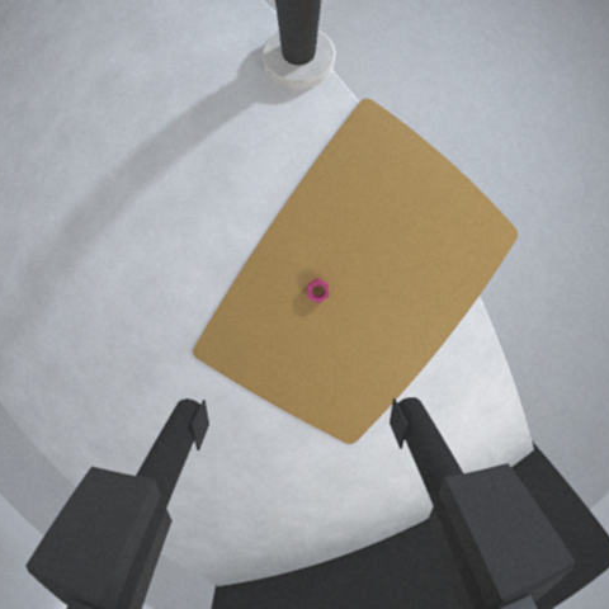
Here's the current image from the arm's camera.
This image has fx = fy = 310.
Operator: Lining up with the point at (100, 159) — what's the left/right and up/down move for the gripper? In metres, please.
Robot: Move the gripper 0.276 metres left and 0.181 metres up.
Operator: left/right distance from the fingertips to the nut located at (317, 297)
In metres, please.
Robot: Estimate: 0.024 metres right.
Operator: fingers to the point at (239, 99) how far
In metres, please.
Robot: The gap is 0.372 metres.
